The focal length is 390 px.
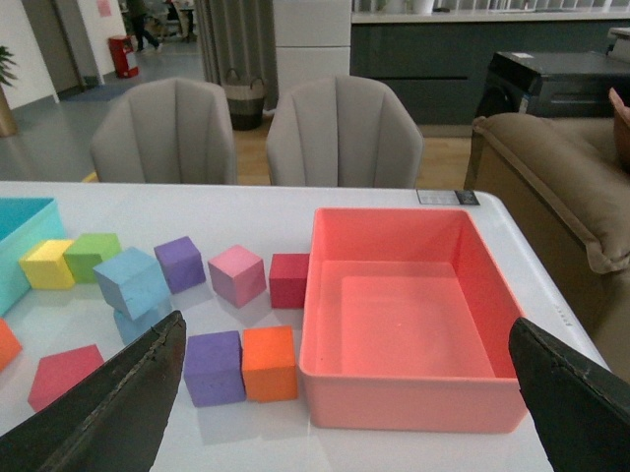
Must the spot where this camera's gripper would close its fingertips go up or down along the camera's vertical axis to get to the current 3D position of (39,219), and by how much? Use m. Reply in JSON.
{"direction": "up", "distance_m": 0.057}

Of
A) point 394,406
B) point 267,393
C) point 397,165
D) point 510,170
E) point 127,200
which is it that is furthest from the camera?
point 510,170

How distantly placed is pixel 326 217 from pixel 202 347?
0.286 metres

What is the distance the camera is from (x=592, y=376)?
0.077 m

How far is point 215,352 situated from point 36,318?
33.4 cm

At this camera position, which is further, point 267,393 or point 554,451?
point 267,393

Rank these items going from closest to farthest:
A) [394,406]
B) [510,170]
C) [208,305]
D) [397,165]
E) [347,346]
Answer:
[394,406] → [347,346] → [208,305] → [397,165] → [510,170]

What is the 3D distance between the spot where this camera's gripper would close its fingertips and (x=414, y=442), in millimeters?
388

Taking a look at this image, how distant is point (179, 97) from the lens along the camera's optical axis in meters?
1.176

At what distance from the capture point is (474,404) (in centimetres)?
38.4

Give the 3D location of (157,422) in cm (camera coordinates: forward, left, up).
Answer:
(8.6, 3.5, -4.0)

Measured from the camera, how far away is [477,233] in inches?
22.22

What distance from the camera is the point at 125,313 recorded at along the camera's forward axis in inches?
19.96

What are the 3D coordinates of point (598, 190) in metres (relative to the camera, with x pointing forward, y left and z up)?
(1.012, -0.736, 0.132)

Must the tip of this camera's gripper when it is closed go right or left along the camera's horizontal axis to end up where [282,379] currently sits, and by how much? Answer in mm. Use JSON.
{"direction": "left", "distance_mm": 45}

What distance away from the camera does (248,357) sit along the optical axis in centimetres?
43.8

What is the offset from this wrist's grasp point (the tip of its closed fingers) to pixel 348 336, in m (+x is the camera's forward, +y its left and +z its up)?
(0.442, -0.038, -0.111)

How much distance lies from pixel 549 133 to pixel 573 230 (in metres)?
0.502

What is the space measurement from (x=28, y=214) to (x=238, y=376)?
543mm

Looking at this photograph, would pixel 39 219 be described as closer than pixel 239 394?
No

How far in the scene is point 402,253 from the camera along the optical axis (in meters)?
0.671

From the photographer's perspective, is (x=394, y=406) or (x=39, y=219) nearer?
(x=394, y=406)

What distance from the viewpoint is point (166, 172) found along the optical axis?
1.272 meters

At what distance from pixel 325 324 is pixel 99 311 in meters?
0.345

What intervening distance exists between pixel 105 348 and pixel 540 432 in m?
0.571

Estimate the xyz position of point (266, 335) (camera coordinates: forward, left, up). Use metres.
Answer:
(0.465, 0.058, -0.113)

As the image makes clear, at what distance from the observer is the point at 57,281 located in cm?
62.5
